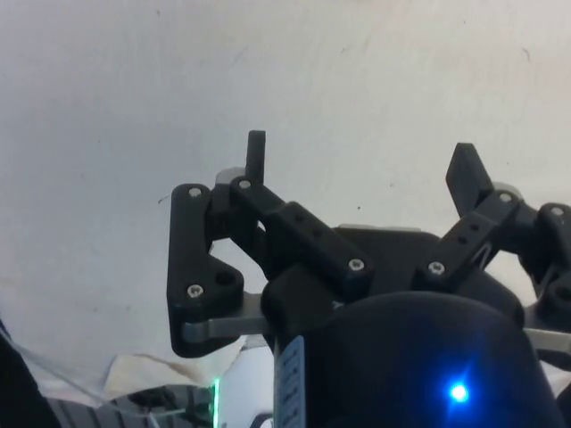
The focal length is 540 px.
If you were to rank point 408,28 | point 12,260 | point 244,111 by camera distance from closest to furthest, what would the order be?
point 408,28 → point 244,111 → point 12,260

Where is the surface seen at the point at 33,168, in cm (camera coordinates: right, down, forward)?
(-24.7, -5.4, 53.3)

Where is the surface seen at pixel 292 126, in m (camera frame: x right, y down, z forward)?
(0.004, -0.088, 0.491)

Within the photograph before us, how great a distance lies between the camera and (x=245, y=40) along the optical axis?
0.433m

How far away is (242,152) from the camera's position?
515mm

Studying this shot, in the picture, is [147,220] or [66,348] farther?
[66,348]

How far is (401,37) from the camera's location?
0.430m

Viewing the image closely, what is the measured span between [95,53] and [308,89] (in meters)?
0.176

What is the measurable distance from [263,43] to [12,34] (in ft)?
0.652

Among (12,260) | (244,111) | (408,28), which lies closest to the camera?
(408,28)

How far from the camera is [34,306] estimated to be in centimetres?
70.3

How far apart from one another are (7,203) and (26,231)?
0.140 feet

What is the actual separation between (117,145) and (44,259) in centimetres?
20.9

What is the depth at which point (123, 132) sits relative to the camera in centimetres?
50.0

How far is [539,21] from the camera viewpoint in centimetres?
41.9

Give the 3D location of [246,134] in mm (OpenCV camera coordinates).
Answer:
(-37, -82, 498)

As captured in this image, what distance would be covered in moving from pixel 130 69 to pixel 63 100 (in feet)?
0.236

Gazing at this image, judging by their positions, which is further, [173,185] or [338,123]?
[173,185]

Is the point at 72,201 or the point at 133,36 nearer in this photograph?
the point at 133,36

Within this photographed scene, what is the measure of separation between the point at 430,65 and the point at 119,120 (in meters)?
0.274

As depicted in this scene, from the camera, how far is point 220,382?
0.835 meters

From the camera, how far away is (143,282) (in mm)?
662

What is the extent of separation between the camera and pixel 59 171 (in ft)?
1.758
